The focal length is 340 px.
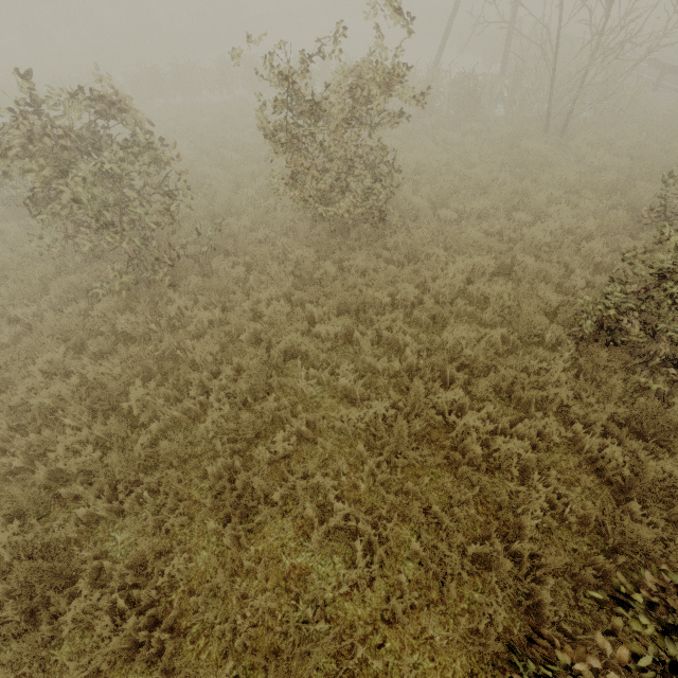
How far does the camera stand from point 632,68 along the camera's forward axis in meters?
10.3

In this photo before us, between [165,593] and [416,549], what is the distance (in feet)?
9.64

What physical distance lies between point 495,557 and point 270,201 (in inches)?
374

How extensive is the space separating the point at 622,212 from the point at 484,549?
8823 mm

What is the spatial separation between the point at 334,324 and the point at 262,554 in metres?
3.74

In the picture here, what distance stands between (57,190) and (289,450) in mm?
5811

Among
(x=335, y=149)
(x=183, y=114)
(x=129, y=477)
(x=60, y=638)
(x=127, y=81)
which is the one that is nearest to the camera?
(x=60, y=638)

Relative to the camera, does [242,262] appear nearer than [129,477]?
No

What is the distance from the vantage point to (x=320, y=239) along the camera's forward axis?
26.4ft

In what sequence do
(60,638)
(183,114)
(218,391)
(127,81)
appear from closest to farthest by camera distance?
(60,638), (218,391), (183,114), (127,81)

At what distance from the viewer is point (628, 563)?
3893 mm

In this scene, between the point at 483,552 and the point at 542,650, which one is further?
the point at 483,552

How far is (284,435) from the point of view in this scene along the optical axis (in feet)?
16.2

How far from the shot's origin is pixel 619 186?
31.3 feet

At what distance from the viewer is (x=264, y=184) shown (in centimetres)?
1016

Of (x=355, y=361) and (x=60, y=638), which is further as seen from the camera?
(x=355, y=361)

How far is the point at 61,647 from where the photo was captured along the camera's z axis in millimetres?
3629

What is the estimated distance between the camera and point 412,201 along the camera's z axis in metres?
9.29

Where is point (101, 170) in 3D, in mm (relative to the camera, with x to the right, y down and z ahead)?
(-4390, -3119, 6258)

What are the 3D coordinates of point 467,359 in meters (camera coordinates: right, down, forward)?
(2.19, 0.35, 5.76)

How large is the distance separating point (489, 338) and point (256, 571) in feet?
16.0

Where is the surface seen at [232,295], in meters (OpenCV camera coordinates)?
(-2.23, -0.92, 7.09)

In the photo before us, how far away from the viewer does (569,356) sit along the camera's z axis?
5430 millimetres
